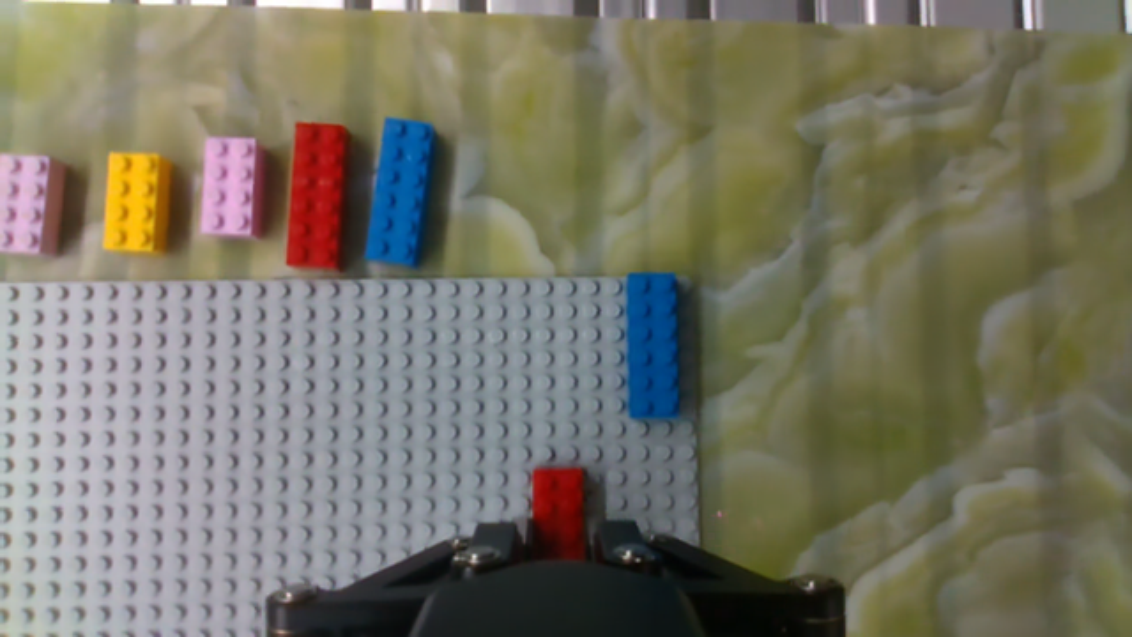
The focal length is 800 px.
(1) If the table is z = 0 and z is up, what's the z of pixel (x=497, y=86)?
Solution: It's 0.0 inches up.
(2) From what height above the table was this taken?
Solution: It's 10.7 inches up.
